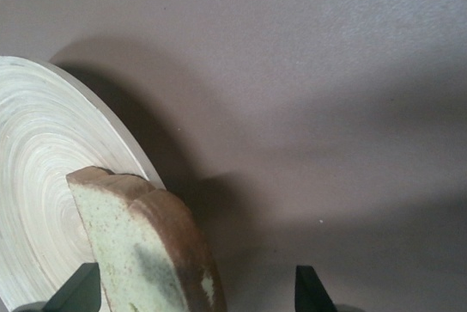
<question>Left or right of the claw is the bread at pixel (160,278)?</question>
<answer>Left.</answer>
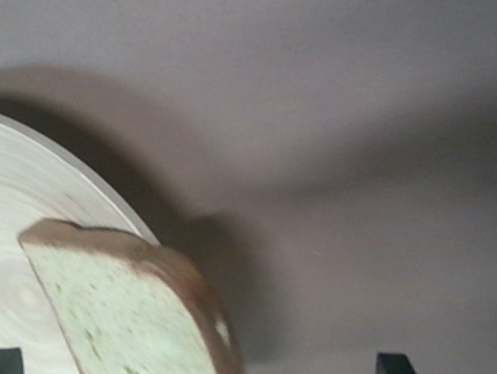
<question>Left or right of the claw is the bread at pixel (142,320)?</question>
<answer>Left.</answer>
